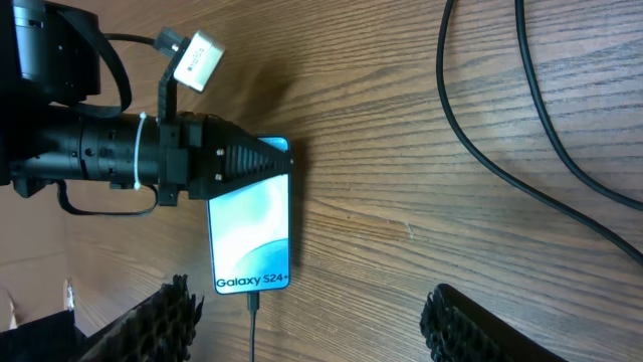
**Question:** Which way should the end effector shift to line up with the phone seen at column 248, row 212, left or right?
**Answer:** Left.

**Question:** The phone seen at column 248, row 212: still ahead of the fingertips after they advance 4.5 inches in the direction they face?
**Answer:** Yes.

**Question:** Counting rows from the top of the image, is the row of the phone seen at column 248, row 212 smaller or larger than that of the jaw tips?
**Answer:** Smaller.

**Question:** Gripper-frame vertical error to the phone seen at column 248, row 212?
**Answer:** 3.2 inches down.

